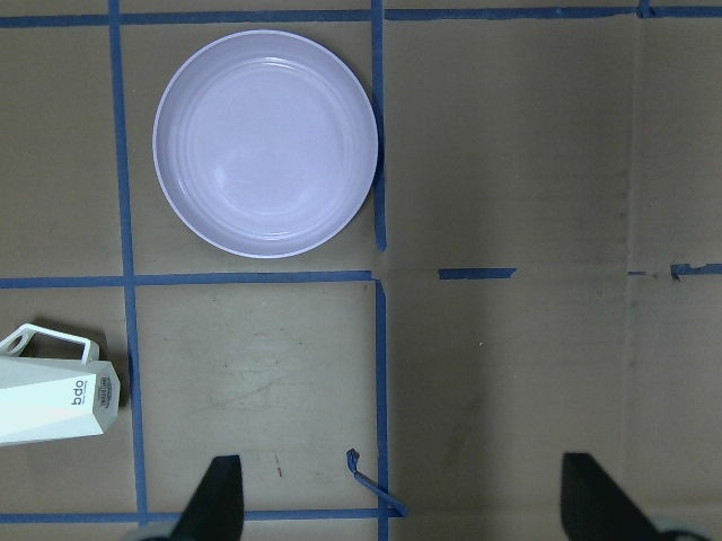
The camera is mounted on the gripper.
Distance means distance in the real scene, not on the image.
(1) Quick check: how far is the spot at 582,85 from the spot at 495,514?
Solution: 16.7 inches.
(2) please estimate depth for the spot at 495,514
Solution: 20.6 inches.
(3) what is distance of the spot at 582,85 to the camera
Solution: 19.0 inches.
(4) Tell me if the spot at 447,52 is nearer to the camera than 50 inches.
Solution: Yes.
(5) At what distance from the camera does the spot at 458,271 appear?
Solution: 19.6 inches.
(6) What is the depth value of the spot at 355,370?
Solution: 19.9 inches.
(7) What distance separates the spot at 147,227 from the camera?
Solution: 19.3 inches.
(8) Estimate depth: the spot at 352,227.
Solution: 19.4 inches.
